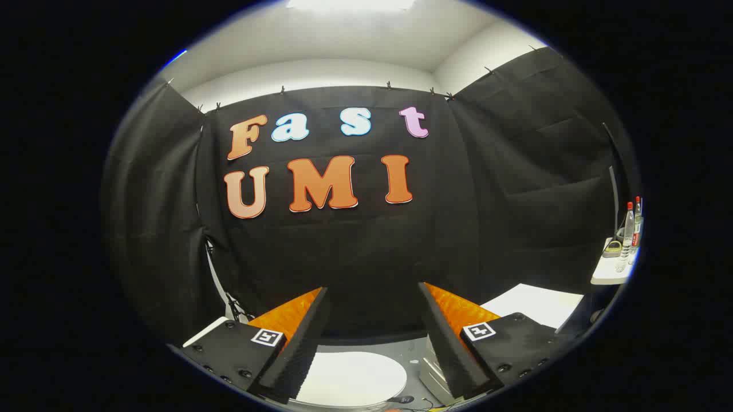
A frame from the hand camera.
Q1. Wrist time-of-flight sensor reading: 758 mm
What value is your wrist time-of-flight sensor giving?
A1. 758 mm

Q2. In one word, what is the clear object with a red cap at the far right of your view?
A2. Bottle

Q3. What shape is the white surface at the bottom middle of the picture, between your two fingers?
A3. Round, like an oval

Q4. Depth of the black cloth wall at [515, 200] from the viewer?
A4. Looks like 93.0 centimetres.

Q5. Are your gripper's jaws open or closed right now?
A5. My gripper's jaws are open, with a wide gap between them.

